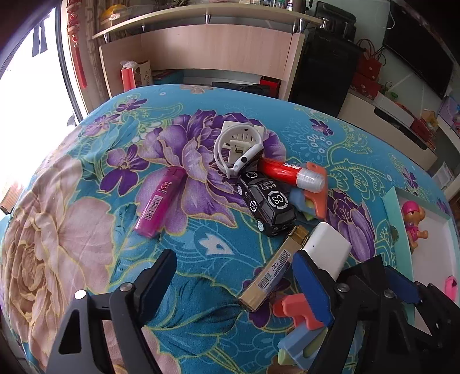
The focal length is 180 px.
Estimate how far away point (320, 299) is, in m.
0.070
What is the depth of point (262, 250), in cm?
14.5
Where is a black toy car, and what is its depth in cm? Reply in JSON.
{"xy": [266, 203], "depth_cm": 14.4}
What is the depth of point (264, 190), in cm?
14.9
